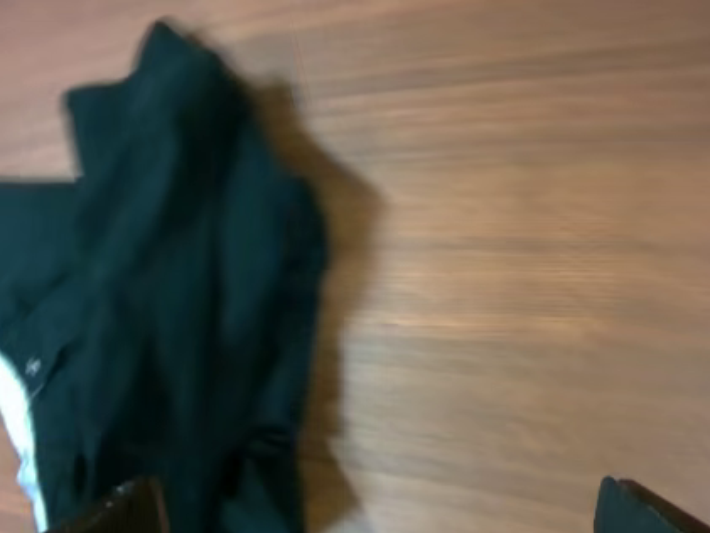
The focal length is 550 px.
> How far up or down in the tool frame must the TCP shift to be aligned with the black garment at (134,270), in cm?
3.9 down
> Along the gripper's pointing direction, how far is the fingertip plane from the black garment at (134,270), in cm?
21.0
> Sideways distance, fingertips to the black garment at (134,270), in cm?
14.5 to the left
